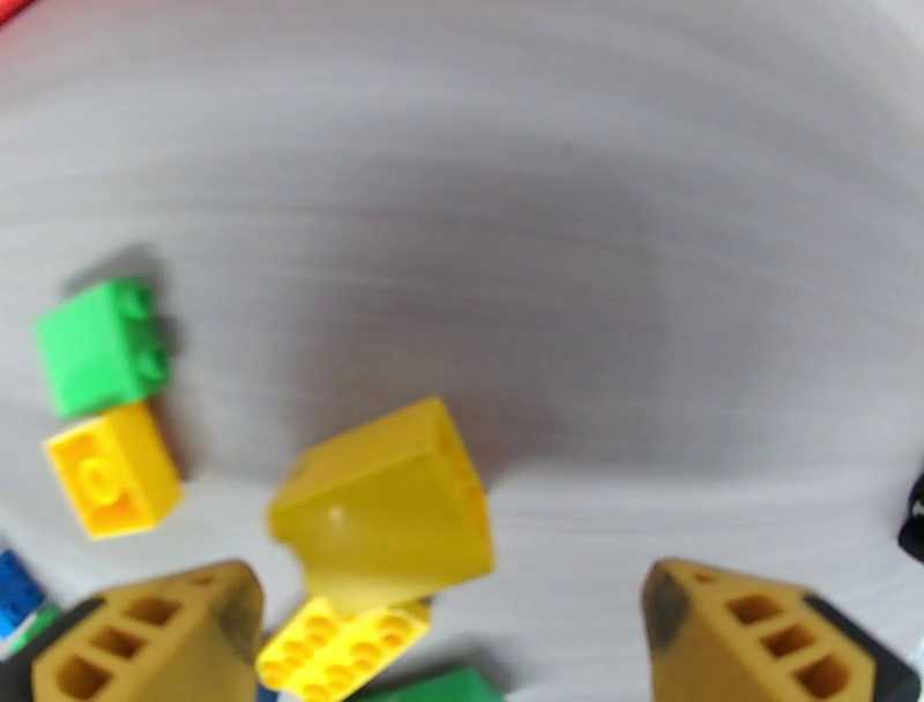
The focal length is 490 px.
> Scanning the image like a line of Arabic text, which would you come to first, the yellow lego located at (113, 467) or the yellow brick located at (380, 510)?
the yellow brick
> If a robot misplaced the yellow lego located at (113, 467) onto the yellow brick located at (380, 510)'s location, which direction in the image fixes it, right or left?
left
> Is the left half of the image free of the green brick located at (104, 355)?
no
